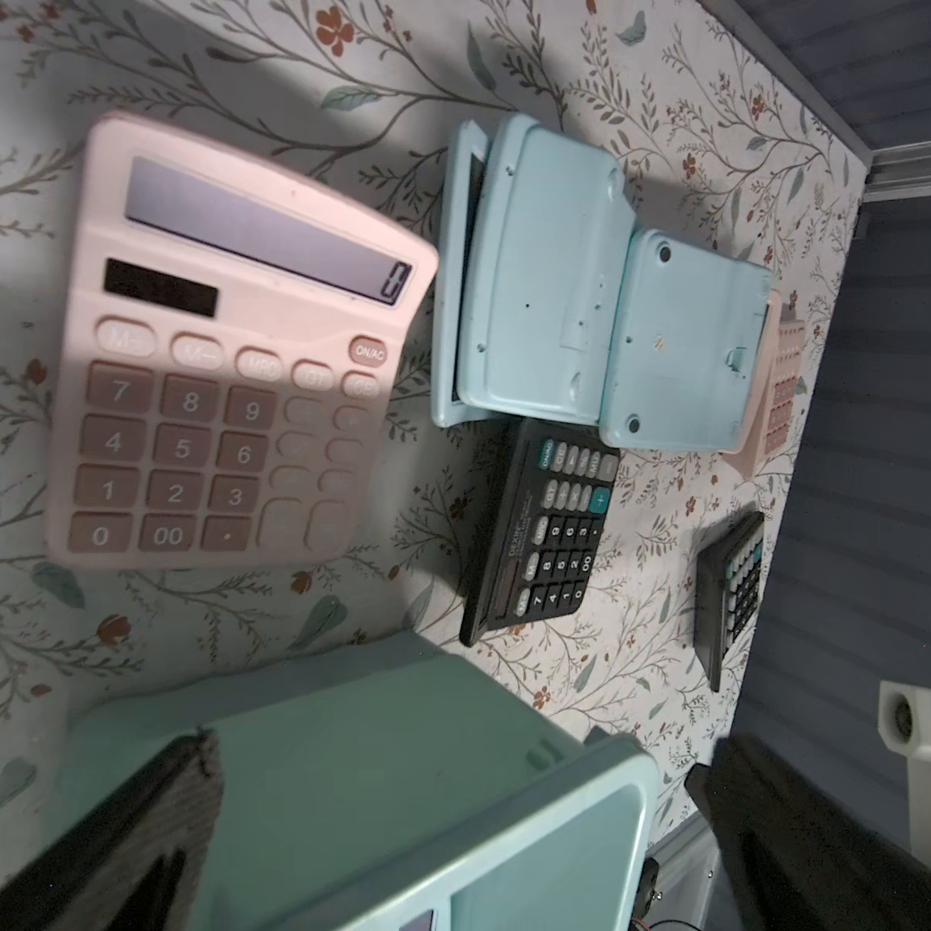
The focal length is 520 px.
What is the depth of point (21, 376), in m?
0.176
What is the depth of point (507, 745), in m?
0.200
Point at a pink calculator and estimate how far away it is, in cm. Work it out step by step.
Pixel: (248, 288)
Edge pixels: (215, 565), (267, 161)
Span in the image = √((267 − 215)² + (565 − 161)²) = 407 px
True span ≈ 14.4 cm
Depth = focal length × true span / span in the image = 520 × 14.4 / 407 = 18.4 cm
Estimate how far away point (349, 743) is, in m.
0.191
